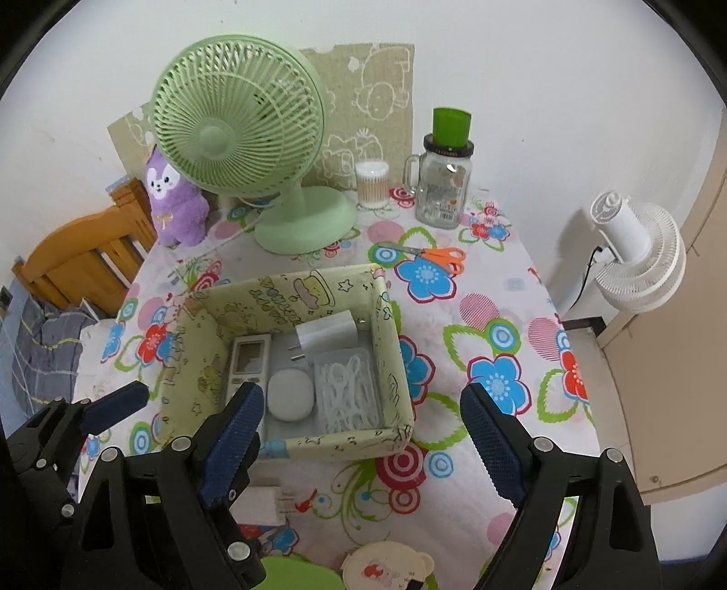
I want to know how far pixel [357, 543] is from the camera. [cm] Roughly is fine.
approx. 19 centimetres
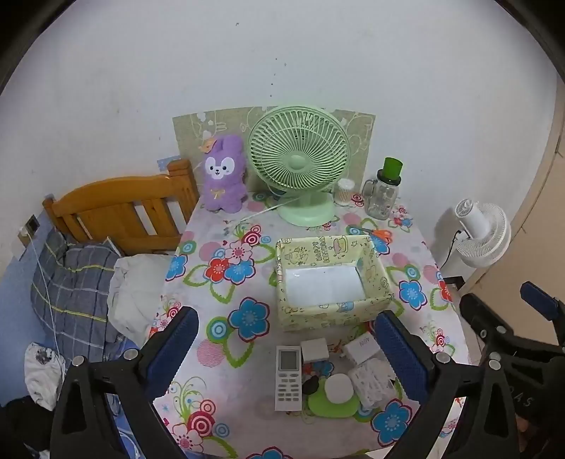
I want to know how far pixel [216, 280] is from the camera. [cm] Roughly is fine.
approx. 47 centimetres
